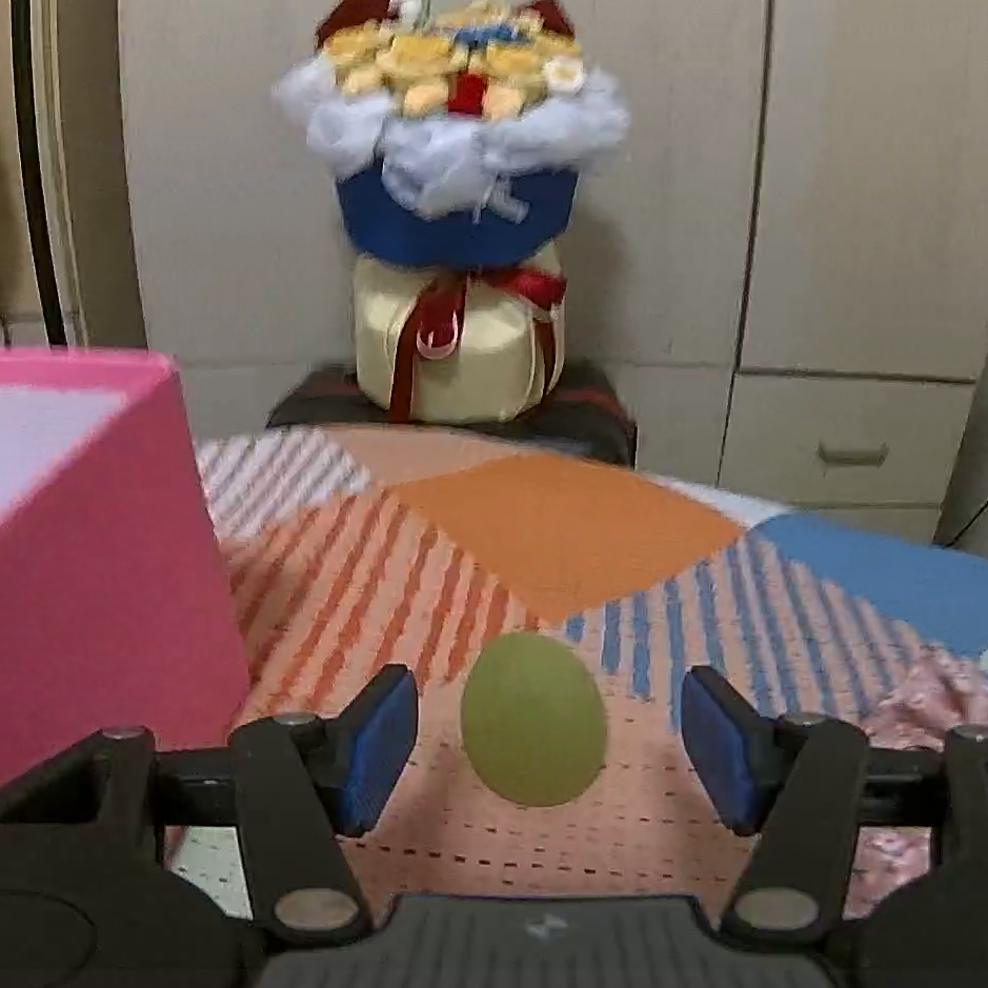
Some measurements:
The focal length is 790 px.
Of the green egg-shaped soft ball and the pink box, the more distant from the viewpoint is the green egg-shaped soft ball.
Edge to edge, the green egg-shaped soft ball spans 3.8 cm.
